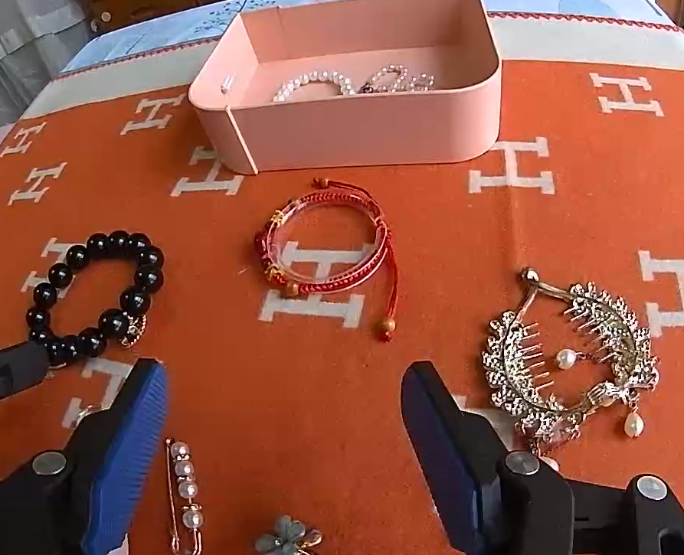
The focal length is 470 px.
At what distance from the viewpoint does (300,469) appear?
0.167m

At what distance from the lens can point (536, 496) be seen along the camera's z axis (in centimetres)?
6.8

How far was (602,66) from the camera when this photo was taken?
269 mm

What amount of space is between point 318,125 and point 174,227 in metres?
0.100

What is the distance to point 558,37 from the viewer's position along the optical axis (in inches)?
11.69

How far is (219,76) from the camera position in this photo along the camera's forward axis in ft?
0.911

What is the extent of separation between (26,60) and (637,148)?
1520 mm

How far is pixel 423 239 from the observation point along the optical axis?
0.217 meters

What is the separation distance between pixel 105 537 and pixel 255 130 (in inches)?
8.50

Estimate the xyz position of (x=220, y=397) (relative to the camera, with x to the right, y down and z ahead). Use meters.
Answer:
(-0.051, 0.051, 0.190)

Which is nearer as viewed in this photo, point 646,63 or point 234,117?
point 234,117

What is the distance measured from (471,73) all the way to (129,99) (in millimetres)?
284

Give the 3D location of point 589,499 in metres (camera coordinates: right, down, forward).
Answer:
(0.047, 0.041, 0.071)

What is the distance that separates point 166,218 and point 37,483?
21.6 cm

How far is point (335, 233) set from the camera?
0.753ft

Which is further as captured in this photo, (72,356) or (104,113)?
(104,113)

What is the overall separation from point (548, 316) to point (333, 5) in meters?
0.249

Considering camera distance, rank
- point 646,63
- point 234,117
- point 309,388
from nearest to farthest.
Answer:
point 309,388
point 234,117
point 646,63

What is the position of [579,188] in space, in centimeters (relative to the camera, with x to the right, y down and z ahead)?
(12.3, -4.3, 21.6)

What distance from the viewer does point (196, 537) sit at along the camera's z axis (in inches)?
6.07

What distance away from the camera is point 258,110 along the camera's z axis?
22.7cm

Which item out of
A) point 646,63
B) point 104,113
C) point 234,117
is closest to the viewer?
point 234,117

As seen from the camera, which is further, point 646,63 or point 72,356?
point 646,63
